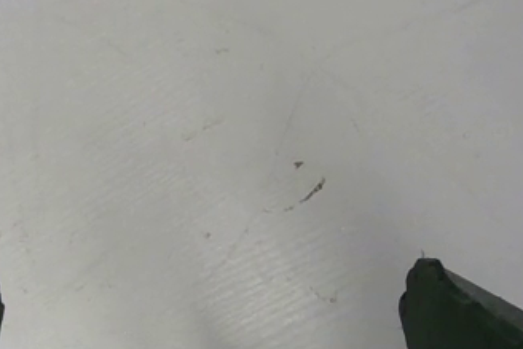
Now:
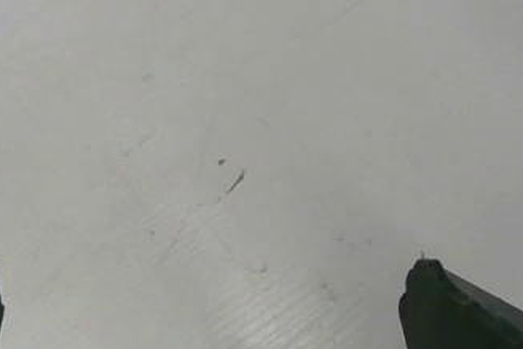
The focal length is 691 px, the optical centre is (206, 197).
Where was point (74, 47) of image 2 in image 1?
[139, 0]
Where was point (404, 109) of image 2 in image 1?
out of view
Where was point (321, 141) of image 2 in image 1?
[419, 156]
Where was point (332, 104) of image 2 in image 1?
[438, 114]
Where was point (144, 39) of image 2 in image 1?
[223, 2]
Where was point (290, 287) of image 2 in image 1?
[362, 323]
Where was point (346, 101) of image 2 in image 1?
[456, 112]
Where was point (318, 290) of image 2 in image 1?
[394, 332]
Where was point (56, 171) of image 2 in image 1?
[104, 145]
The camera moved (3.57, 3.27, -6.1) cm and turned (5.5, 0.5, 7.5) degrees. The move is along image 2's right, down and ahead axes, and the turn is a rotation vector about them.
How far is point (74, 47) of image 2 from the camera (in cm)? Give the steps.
In image 1: (139, 0)
Lens distortion: small
With the camera's turn undone = (139, 0) rotated by (-5.5, -0.5, -7.5) degrees = (114, 80)
Parallax in x = 114 - 74 = 40 px
Pixels from centre = 114 - 206 = -92 px
Depth = (focal length × move right - pixels from centre × move ahead) / parallax = (691 × 3.57 - (-92) × (-6.1)) / 40 = (2466.87 - 561.2) / 40 = 1905.67 / 40 = 47.6 cm
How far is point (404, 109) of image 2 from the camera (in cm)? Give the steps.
In image 1: out of view, so can't triangulate
Depth by eye ≈ 41.2 cm
